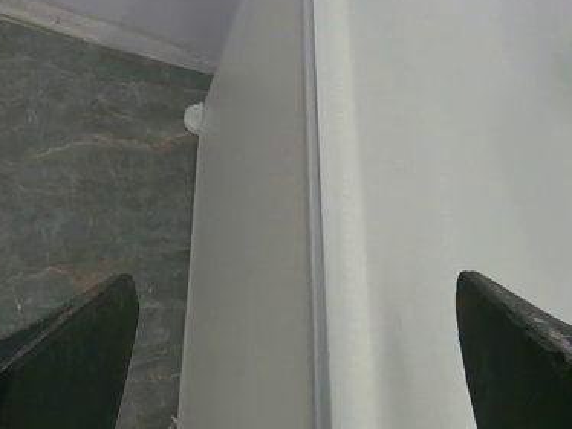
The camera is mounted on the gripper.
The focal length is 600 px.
Q: Point (260, 167) — depth?
A: ~12.9 inches.
Q: please estimate depth for point (332, 188)
A: ~9.5 inches.
Q: Distance, point (216, 26) to point (225, 139)?
A: ~8.7 inches.
Q: Does point (225, 139) or point (216, 26) sit farther from the camera?
A: Point (216, 26).
Q: distance from camera to point (106, 382)?
A: ~5.1 inches.
